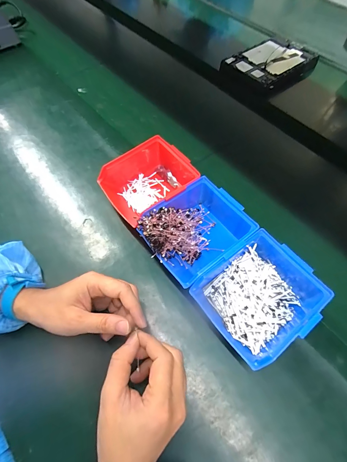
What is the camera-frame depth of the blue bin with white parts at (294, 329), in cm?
33.1
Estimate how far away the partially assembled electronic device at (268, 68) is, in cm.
65.5
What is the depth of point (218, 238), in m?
0.34
